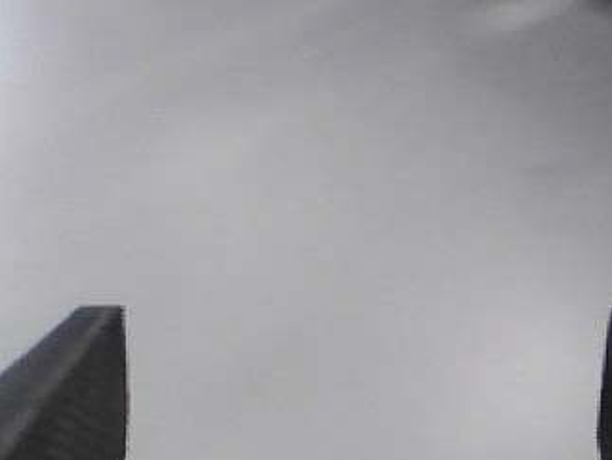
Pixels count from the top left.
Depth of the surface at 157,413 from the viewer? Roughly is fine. 1.4 meters
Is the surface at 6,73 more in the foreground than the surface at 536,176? no
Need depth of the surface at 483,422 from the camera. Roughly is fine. 1.4 meters
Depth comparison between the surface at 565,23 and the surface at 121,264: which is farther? the surface at 565,23
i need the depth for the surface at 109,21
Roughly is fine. 2.3 meters
